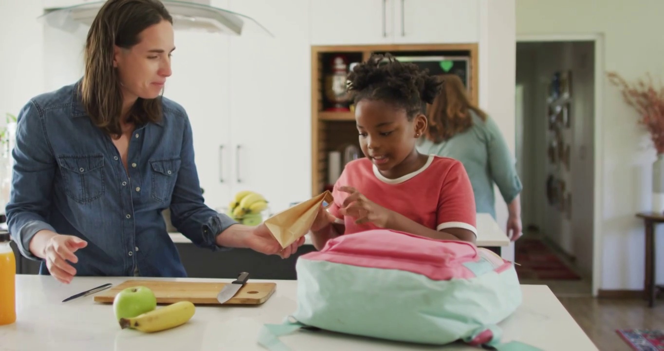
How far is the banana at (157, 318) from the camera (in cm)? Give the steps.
Opposite edges: (121, 328), (195, 307)
True size parallel to the image plane ≈ 13.6 cm
Size in pixels = sqrt((195 - 121)^2 + (328 - 307)^2) = 77 px
Focal length ≈ 630 px
Distance = focal length * true size / size in pixels = 630 * 13.6 / 77 = 111.3 cm
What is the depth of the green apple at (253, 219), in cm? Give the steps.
Opposite edges: (241, 221), (262, 218)
True size parallel to the image plane ≈ 8.7 cm
Size in pixels = sqrt((262 - 241)^2 + (221 - 218)^2) = 21 px
Distance = focal length * true size / size in pixels = 630 * 8.7 / 21 = 261.0 cm
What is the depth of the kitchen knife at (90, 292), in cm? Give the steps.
Opposite edges: (62, 301), (112, 284)
True size parallel to the image plane ≈ 11.8 cm
Size in pixels = sqrt((112 - 62)^2 + (301 - 284)^2) = 53 px
Distance = focal length * true size / size in pixels = 630 * 11.8 / 53 = 140.3 cm
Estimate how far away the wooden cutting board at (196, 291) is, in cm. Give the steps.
Opposite edges: (95, 295), (273, 293)
True size parallel to the image plane ≈ 37.8 cm
Size in pixels = sqrt((273 - 95)^2 + (295 - 293)^2) = 178 px
Distance = focal length * true size / size in pixels = 630 * 37.8 / 178 = 133.8 cm
